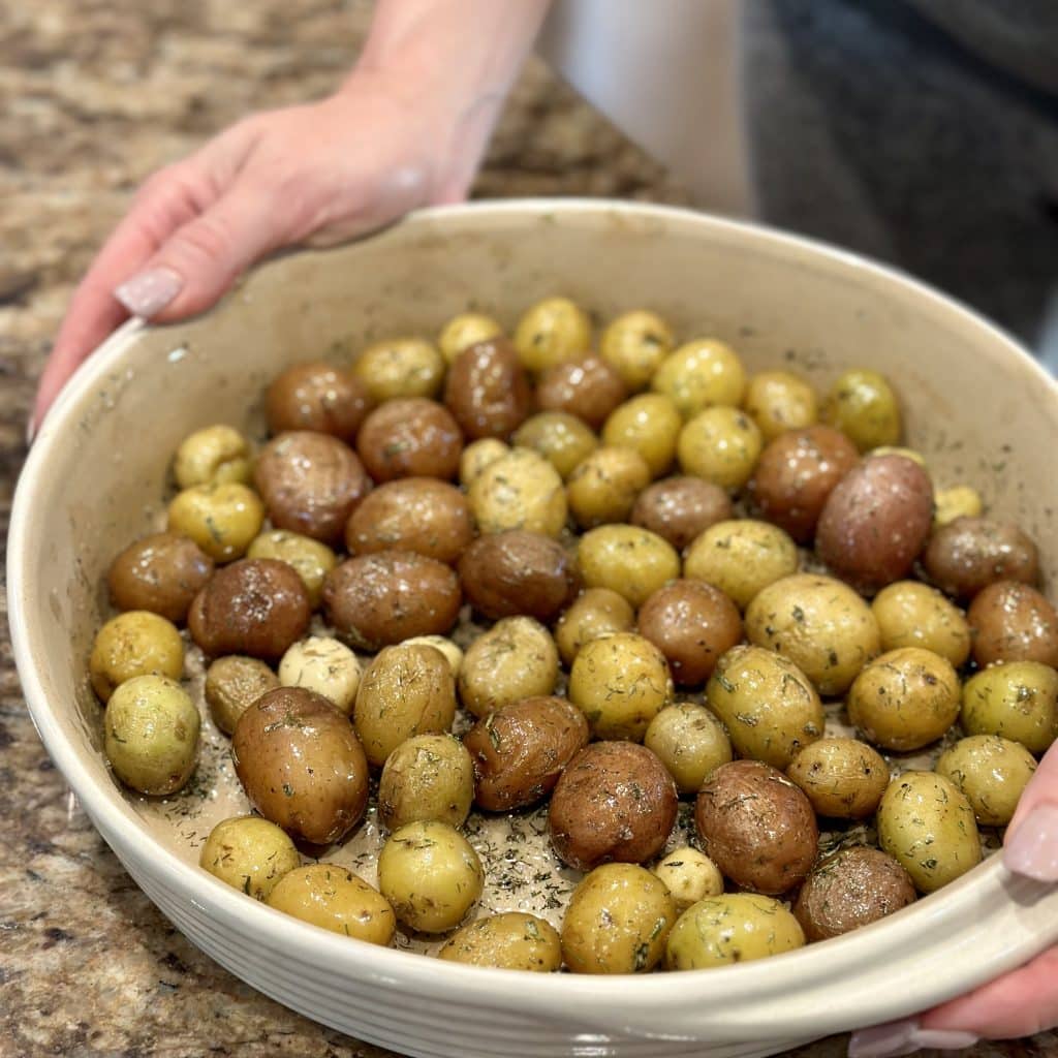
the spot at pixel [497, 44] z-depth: 699 millimetres
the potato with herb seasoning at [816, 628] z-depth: 576 millimetres
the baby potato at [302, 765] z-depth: 524 millimetres
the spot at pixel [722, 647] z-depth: 578 millimetres
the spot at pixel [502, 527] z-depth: 614 millimetres
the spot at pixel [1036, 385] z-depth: 606 millimetres
